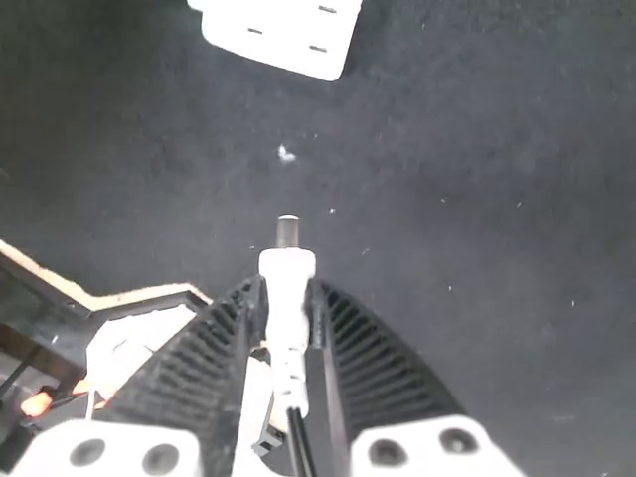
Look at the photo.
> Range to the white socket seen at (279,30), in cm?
About 15.8 centimeters
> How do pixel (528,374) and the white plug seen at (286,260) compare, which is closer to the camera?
The white plug seen at (286,260)
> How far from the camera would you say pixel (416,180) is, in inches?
About 7.3 inches
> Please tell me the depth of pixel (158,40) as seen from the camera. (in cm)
About 16.7 centimeters
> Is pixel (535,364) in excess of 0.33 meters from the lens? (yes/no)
No
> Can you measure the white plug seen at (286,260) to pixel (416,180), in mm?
About 82 millimeters
